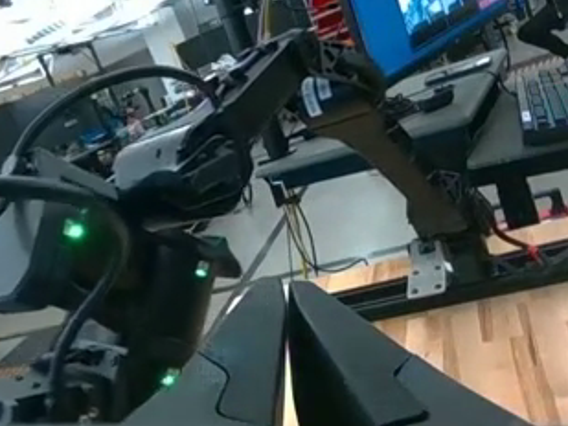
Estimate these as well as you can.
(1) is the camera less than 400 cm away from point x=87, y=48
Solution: No.
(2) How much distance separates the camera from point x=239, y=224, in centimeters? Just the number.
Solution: 465.6
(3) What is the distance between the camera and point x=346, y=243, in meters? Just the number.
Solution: 3.564
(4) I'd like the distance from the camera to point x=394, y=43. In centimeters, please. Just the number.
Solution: 109.9
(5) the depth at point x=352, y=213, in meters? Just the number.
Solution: 3.999
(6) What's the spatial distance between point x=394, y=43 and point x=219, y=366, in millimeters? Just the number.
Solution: 1099
